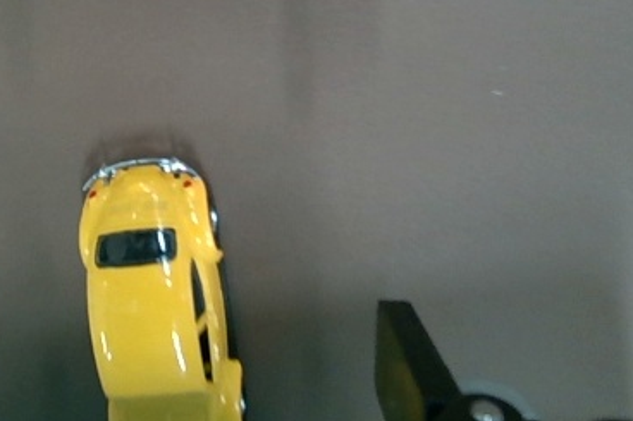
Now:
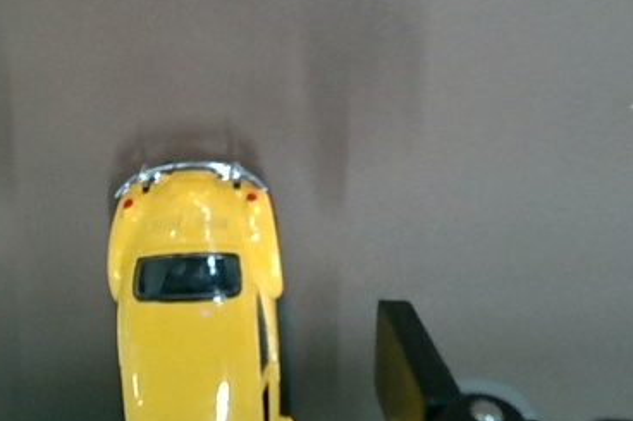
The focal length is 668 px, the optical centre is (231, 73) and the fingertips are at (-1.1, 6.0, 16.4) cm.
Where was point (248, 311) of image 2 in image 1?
[183, 272]
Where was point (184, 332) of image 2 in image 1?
[134, 290]
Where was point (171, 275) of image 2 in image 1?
[124, 247]
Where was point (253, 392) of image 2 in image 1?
[192, 337]
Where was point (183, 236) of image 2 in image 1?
[133, 216]
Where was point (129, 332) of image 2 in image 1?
[95, 295]
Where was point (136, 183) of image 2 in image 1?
[98, 178]
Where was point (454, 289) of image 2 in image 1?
[366, 249]
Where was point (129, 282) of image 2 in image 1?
[93, 254]
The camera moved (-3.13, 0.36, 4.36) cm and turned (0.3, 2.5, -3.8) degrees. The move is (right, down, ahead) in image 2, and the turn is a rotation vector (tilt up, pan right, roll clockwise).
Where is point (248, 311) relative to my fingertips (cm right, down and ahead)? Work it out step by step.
Match in image 1: (183, 272)
Lens distortion: small
Corrected for the turn = (183, 272) rotated by (-0.3, -2.5, 3.8) degrees = (140, 272)
Shift in x = 140 − 248 = -108 px
Pixels from centre = 140 − 231 = -91 px
Depth = (focal length × move right − pixels from centre × move ahead) ÷ shift = (668 × (-3.13) − (-91) × 4.36) ÷ (-108) = (-2090.84 − (-396.76)) ÷ (-108) = -1694.08 ÷ (-108) = 15.7 cm
Right of the camera = (x − centre x) × depth ÷ focal length = (248 − 231) × 15.7 ÷ 668 = 0.4 cm
Down from the camera = (y − centre y) × depth ÷ focal length = (311 − 73) × 15.7 ÷ 668 = 5.6 cm
From the fingertips = (right, down, depth) − fingertips = (0.4, 5.6, 15.7) − (-1.1, 6.0, 16.4) = (1.5, -0.4, -0.7) cm
Between the fingers? yes
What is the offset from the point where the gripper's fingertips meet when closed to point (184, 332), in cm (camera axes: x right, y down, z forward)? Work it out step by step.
Match in image 1: (134, 290)
Lens distortion: small
Corrected for the turn = (134, 290) rotated by (-0.3, -2.5, 3.8) degrees = (89, 288)
Shift in x = 89 − 184 = -95 px
Pixels from centre = 89 − 231 = -142 px
Depth = (focal length × move right − pixels from centre × move ahead) ÷ shift = (668 × (-3.13) − (-142) × 4.36) ÷ (-95) = (-2090.84 − (-619.12)) ÷ (-95) = -1471.72 ÷ (-95) = 15.5 cm
Right of the camera = (x − centre x) × depth ÷ focal length = (184 − 231) × 15.5 ÷ 668 = -1.1 cm
Down from the camera = (y − centre y) × depth ÷ focal length = (332 − 73) × 15.5 ÷ 668 = 6.0 cm
From the fingertips = (right, down, depth) − fingertips = (-1.1, 6.0, 15.5) − (-1.1, 6.0, 16.4) = (0.0, 0.0, -0.9) cm
Between the fingers? yes
